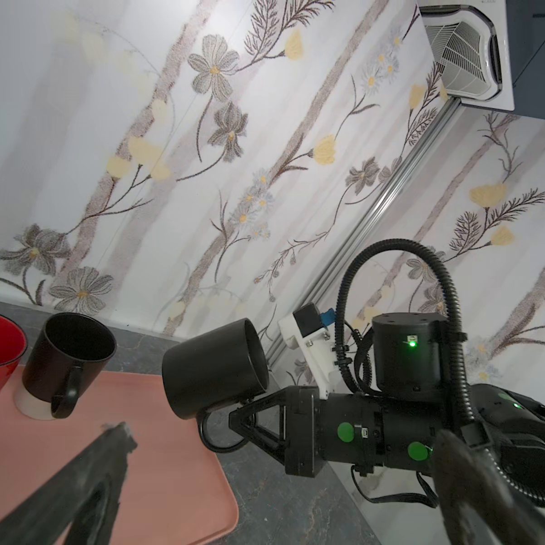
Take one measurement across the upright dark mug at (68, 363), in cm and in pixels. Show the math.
Actual size ≈ 7.8 cm
Edge pixels: (37, 340), (92, 381)
Apparent size = sqrt((92 - 37)^2 + (381 - 340)^2) = 69 px
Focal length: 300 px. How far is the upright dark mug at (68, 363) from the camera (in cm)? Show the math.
Distance = focal length * actual size / apparent size = 300 * 7.8 / 69 = 33.9 cm
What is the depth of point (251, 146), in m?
0.672
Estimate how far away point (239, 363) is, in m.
0.305
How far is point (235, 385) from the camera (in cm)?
30.7
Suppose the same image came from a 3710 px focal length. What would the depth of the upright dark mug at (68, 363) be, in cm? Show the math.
Distance = focal length * actual size / apparent size = 3710 * 7.8 / 69 = 419.4 cm
